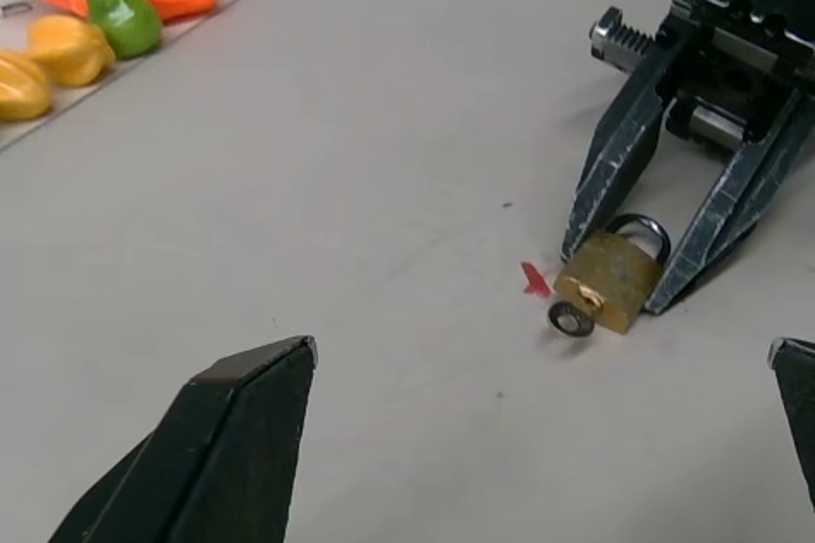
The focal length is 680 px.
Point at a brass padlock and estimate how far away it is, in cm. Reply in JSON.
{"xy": [606, 286], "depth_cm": 18.0}
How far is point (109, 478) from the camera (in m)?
0.065
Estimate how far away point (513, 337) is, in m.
0.180
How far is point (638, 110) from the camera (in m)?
0.194
